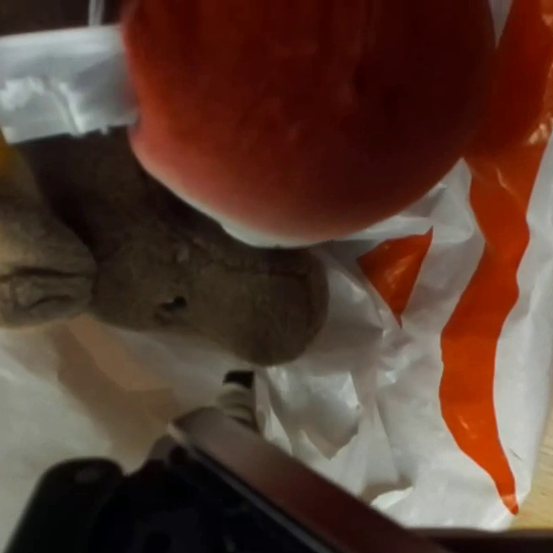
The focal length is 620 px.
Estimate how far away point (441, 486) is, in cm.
21.6
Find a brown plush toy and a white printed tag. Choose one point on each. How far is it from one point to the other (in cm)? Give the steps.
Brown plush toy: at (77, 241), depth: about 14.7 cm
White printed tag: at (54, 72), depth: about 10.8 cm
Difference in the image plane: about 2.7 cm
Depth difference = 14.7 - 10.8 = 3.9 cm
Straight-line distance = sqrt(difference in the image plane^2 + depth difference^2) = sqrt(2.7^2 + 3.9^2) = 4.7 cm
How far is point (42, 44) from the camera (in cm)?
10.5
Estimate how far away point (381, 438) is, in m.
0.215
